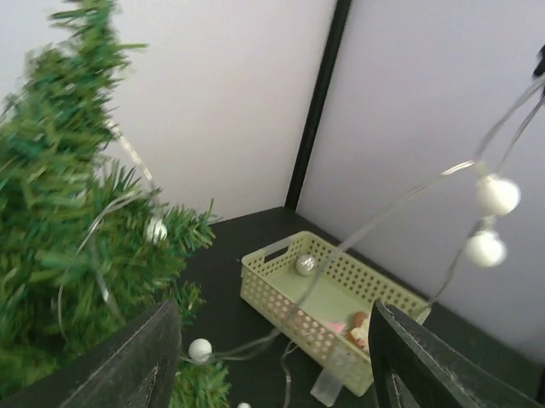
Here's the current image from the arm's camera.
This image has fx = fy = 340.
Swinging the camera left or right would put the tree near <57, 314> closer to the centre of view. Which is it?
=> left
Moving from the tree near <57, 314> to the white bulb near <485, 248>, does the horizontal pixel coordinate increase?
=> yes
